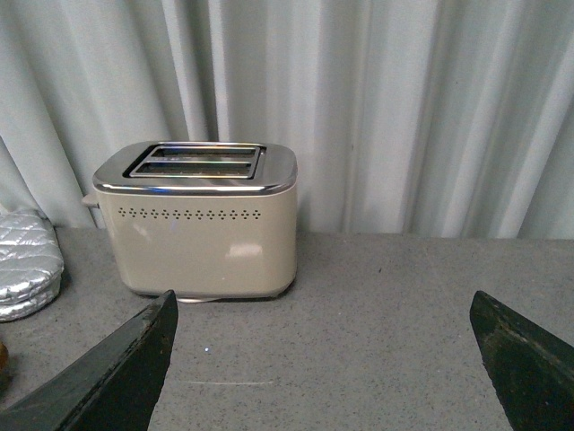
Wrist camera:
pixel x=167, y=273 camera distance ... 18.3 inches
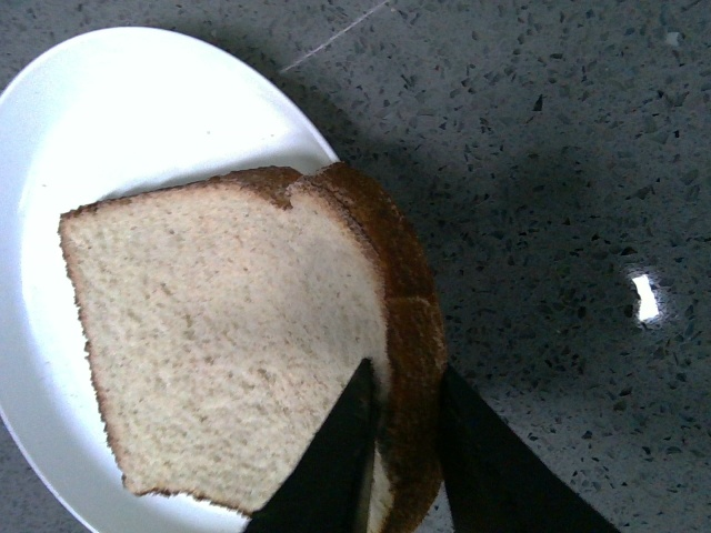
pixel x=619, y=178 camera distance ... 4.1 inches
